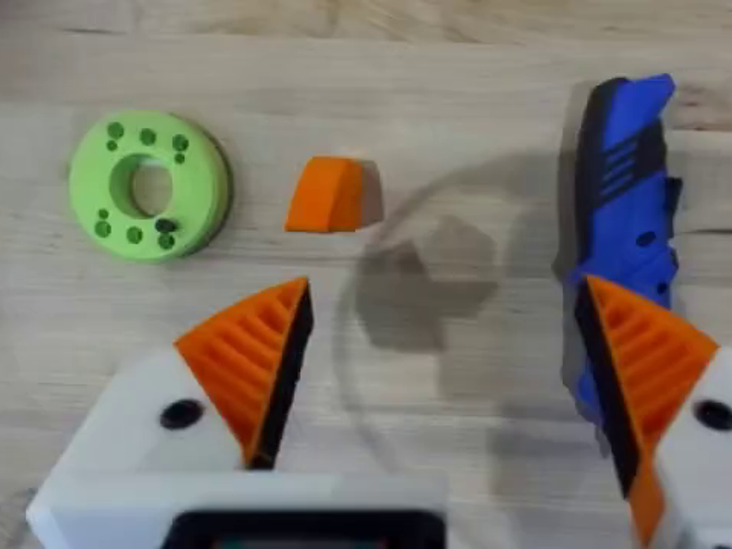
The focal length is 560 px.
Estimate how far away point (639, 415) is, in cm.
11.4
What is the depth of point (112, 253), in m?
0.347
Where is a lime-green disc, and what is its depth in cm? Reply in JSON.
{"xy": [134, 138], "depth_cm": 32.0}
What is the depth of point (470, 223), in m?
0.338
